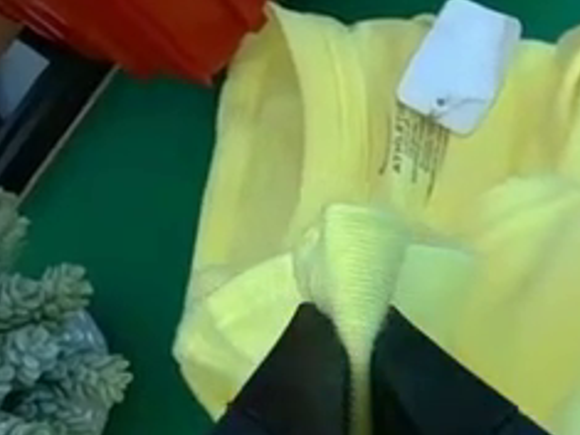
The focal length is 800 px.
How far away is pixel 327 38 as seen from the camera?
13.04 inches

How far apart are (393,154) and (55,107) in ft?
0.611

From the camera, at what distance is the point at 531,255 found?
263mm

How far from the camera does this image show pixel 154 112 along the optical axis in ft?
1.284

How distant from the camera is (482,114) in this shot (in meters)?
0.300

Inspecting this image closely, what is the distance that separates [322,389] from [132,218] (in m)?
0.311

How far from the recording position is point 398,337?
0.094m

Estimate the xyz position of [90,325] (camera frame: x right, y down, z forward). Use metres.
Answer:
(-0.087, 0.046, 0.342)

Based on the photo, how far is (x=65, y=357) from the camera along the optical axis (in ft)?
0.924

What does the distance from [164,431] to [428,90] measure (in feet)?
0.590

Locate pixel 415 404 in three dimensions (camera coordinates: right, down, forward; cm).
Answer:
(1.2, 1.7, 7.6)

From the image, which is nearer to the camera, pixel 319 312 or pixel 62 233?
pixel 319 312

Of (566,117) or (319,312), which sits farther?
(566,117)

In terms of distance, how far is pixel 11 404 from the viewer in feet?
0.875

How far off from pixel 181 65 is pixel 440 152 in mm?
112

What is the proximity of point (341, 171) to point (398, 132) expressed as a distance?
0.087 feet

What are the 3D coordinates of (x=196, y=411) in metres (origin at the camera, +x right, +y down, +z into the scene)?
(-0.040, 0.082, 0.339)

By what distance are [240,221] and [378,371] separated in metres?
0.260

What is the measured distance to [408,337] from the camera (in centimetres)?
9.4

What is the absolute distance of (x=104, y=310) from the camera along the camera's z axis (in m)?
0.372
